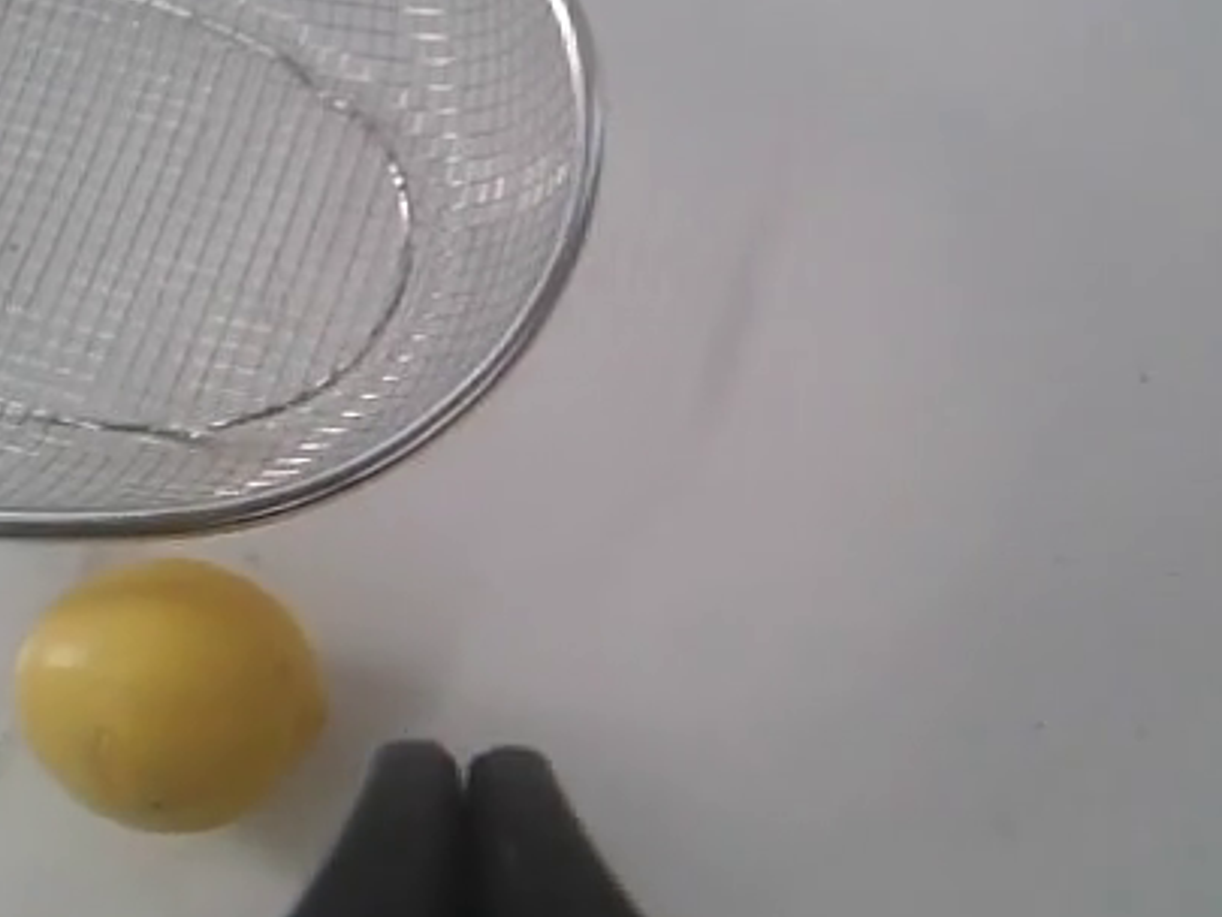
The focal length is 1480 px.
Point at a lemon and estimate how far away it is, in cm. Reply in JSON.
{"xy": [170, 701], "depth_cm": 30.1}
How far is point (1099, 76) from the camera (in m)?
0.395
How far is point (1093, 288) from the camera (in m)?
0.376
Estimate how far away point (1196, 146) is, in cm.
38.7
